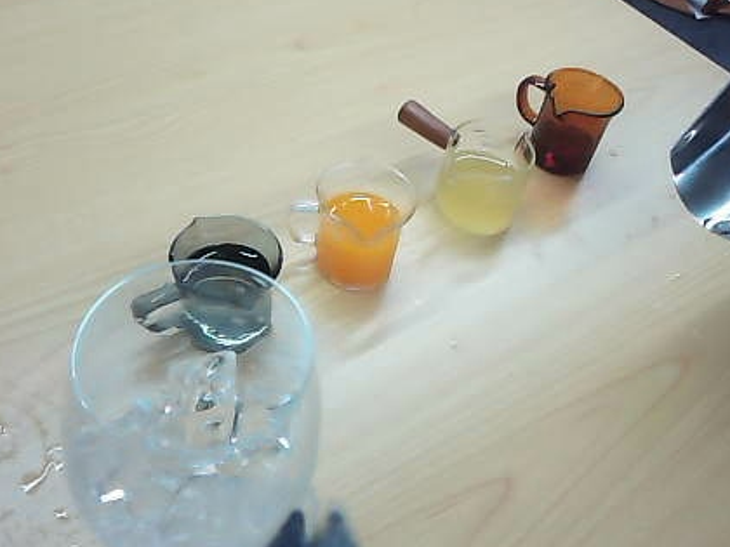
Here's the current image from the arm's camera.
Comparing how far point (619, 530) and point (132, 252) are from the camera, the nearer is point (619, 530).
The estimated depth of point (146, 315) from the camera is 17.0 in.
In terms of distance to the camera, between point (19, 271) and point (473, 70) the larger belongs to point (473, 70).
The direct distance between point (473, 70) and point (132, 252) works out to 13.3 in.
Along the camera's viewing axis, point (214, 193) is 21.0 in out.
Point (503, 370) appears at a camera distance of 18.6 in.
